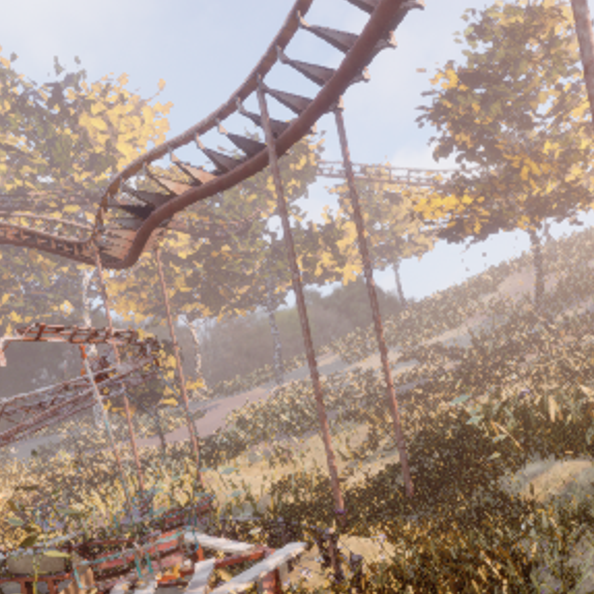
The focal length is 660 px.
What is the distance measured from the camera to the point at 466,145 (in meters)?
37.3

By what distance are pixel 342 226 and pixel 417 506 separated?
44224 millimetres

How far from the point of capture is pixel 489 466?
43.9ft

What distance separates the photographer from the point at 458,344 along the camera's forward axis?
42.6 metres

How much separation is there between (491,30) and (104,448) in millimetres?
37361

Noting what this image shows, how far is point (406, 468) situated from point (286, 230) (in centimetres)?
594

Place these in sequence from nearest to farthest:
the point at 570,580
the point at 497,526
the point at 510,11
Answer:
1. the point at 570,580
2. the point at 497,526
3. the point at 510,11

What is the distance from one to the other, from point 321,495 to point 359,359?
35708mm

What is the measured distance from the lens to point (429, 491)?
1466 centimetres

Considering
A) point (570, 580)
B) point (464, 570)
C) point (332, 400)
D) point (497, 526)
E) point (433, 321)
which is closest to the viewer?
point (570, 580)

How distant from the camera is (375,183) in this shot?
225ft

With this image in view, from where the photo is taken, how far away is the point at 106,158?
61399mm

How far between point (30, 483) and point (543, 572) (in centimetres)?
3355

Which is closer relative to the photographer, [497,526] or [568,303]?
[497,526]

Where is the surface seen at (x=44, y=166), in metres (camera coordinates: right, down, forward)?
(-22.28, -10.80, 60.32)

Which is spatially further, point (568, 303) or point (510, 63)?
point (568, 303)

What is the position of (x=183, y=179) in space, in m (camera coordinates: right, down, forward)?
(-11.20, -10.70, 67.00)

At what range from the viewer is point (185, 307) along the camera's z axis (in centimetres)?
6612

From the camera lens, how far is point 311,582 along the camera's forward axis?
11.1 meters

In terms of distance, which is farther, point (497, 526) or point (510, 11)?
point (510, 11)

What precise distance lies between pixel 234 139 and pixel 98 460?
32.1m

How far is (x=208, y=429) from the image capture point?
44388 millimetres

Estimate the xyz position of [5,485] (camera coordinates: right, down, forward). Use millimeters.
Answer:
(-16641, 10804, 35681)
